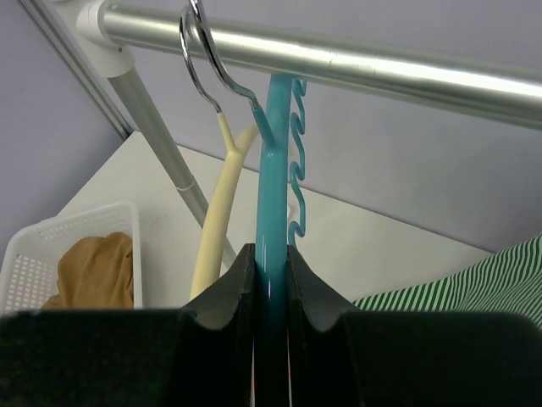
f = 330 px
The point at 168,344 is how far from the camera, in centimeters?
It's about 3.3 cm away.
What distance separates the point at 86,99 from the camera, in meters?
0.809 m from the camera.
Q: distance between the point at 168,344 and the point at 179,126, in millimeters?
I get 807 mm.
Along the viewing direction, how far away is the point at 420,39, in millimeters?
It's 356 mm away.
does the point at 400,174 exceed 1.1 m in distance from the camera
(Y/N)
N
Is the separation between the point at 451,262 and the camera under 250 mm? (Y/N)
N
